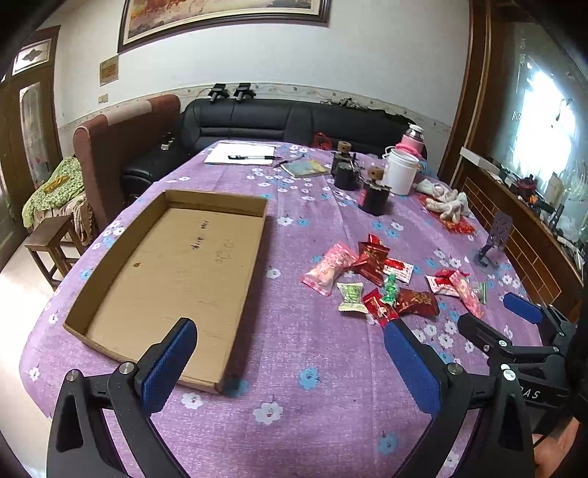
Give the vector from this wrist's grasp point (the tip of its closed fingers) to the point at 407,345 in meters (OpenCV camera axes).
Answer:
(0.051, 0.005, -0.047)

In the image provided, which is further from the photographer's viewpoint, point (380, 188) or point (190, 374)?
point (380, 188)

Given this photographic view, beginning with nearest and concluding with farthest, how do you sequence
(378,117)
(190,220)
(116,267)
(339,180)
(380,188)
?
1. (116,267)
2. (190,220)
3. (380,188)
4. (339,180)
5. (378,117)

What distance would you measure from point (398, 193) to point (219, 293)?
50.6 cm

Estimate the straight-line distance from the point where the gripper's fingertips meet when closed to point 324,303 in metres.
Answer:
0.151

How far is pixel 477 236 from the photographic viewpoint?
0.427 meters

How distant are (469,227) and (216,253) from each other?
0.580 metres

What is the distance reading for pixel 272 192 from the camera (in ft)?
1.519

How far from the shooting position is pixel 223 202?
37.6cm

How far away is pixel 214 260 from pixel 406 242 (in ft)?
1.110

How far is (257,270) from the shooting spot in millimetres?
300

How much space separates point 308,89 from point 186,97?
1.003 m

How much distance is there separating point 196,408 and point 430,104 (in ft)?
7.109

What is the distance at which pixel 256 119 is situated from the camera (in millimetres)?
1330

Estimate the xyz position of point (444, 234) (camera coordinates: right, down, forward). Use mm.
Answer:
(333, -41, 405)

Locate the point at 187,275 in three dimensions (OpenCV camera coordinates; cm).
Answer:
(-13.6, 2.8, 27.4)

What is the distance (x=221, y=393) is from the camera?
6.92 inches

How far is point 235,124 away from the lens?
1349mm

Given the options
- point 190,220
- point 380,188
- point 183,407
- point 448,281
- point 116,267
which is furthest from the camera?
point 380,188

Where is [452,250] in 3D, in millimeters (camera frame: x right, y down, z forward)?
(328, -7, 372)

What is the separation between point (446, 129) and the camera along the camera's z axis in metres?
1.382

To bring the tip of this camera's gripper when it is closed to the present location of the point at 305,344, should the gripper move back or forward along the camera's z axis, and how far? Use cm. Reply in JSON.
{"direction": "forward", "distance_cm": 9.8}

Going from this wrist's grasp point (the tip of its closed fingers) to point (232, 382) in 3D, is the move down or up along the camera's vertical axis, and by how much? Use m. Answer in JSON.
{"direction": "down", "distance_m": 0.089}

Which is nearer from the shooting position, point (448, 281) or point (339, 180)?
point (448, 281)

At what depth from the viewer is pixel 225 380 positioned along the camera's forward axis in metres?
0.186

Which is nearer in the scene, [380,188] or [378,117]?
[380,188]

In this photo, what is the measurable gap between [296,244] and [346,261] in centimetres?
8.3
